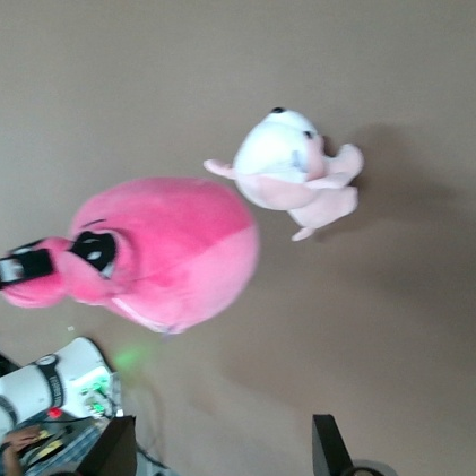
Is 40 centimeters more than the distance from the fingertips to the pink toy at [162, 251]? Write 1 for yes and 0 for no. 1
